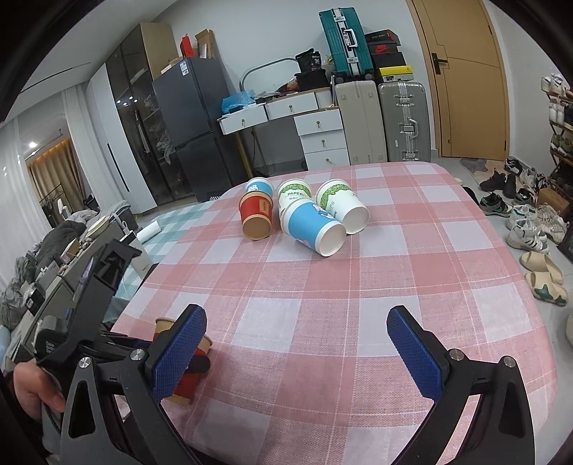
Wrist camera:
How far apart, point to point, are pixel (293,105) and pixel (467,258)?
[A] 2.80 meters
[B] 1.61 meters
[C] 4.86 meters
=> [B] 1.61 meters
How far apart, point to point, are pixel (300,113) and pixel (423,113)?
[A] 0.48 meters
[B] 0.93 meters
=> [B] 0.93 meters
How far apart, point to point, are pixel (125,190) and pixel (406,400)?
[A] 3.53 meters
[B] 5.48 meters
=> [A] 3.53 meters
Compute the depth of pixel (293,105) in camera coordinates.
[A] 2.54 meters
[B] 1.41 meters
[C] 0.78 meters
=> [B] 1.41 meters
